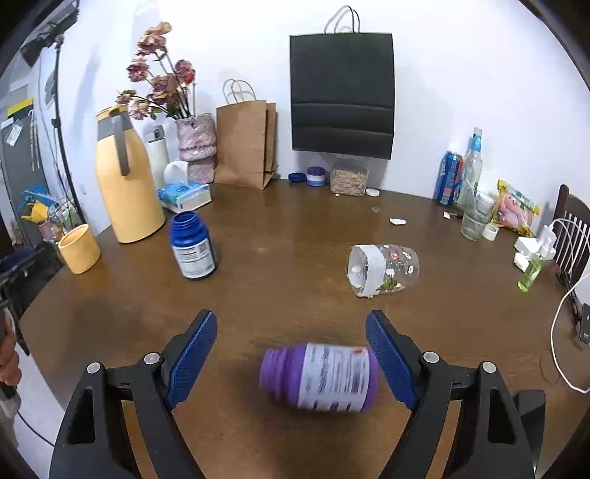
Q: How far does the camera sit from the blue capless bottle? If something is missing from the image, reply 'missing'.
A: 30.0cm
Q: Point to the purple bottle, then give the depth in centimetres. If something is missing from the image, reply 'missing'.
A: 320,376, 15.8cm
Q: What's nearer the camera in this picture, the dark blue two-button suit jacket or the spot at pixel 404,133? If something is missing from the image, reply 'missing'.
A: missing
